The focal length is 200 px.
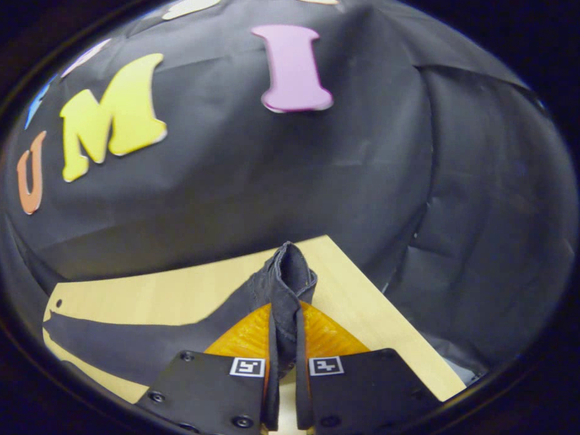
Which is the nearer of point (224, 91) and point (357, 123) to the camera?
point (224, 91)

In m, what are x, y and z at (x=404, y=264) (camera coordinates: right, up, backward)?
(0.513, -0.232, -0.751)

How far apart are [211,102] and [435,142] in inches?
26.74

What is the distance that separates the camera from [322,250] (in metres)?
0.50

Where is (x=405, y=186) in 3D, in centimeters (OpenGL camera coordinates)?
(37.0, 11.6, -55.1)

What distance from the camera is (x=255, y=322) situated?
104 mm

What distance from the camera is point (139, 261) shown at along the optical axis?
1.416 ft

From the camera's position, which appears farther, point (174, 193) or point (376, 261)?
point (376, 261)

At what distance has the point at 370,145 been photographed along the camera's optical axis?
1.559ft

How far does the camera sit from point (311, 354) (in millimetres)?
70

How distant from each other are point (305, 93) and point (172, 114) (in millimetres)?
295

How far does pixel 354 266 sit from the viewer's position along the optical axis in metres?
0.43

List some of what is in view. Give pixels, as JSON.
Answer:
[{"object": "jeans", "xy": [136, 335]}]

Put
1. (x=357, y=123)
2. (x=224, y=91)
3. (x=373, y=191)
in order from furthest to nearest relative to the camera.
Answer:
(x=373, y=191) → (x=357, y=123) → (x=224, y=91)

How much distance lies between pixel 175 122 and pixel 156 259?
40.5 centimetres

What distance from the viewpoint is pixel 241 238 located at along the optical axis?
50.3cm

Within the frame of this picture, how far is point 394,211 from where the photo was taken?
22.96 inches

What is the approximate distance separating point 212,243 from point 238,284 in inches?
5.76
